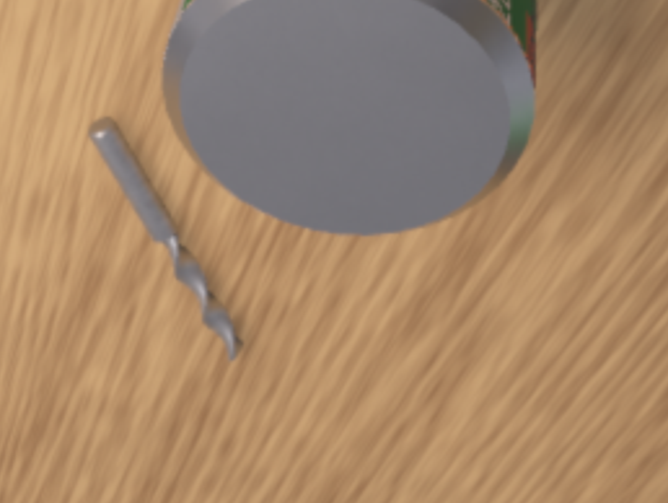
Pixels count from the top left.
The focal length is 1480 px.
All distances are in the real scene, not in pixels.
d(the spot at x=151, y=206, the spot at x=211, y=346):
7 centimeters
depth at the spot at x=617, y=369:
48 centimeters
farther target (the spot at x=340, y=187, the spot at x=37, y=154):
the spot at x=37, y=154
